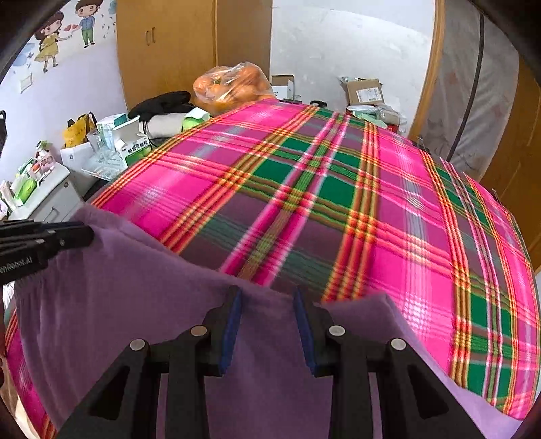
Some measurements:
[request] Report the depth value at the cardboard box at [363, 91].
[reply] around 80.8cm
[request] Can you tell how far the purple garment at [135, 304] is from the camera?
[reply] around 11.7cm
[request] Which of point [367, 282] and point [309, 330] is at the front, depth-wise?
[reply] point [309, 330]
